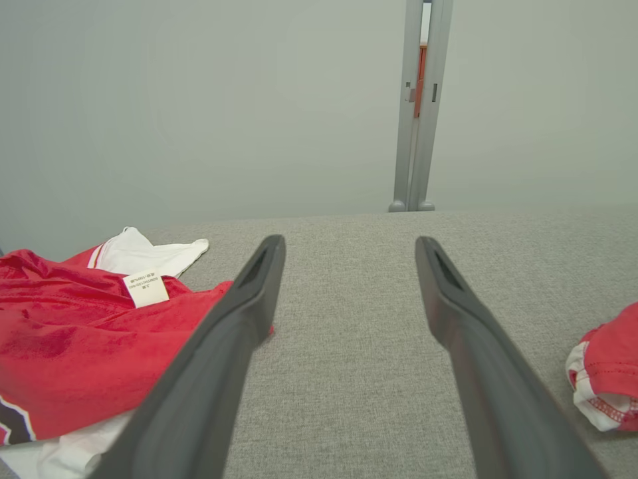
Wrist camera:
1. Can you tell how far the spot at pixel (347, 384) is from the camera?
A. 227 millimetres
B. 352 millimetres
A. 227 millimetres
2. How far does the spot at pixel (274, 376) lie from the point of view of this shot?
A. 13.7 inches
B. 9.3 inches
B. 9.3 inches
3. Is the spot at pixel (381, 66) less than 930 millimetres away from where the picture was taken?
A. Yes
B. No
A. Yes
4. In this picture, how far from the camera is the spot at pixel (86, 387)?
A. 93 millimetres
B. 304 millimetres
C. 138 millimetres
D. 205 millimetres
D. 205 millimetres
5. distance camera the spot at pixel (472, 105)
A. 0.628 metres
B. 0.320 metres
A. 0.628 metres
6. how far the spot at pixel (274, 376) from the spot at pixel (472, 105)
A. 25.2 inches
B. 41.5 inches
A. 25.2 inches
